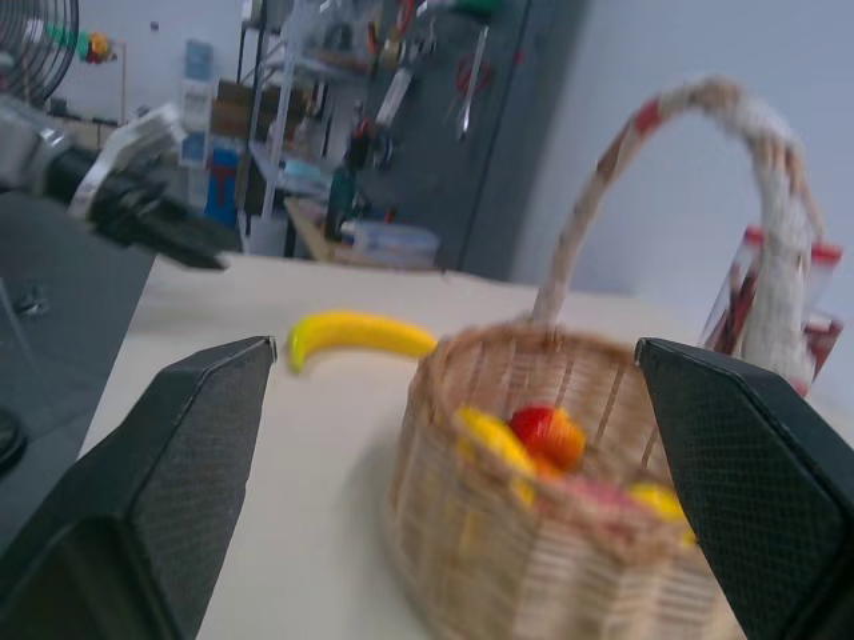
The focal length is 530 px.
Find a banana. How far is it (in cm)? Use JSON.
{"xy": [324, 330], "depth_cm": 45.4}
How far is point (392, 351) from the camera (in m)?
0.491
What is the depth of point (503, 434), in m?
0.257
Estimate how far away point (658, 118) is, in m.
0.238
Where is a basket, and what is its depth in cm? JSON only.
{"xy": [579, 567], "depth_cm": 17.8}
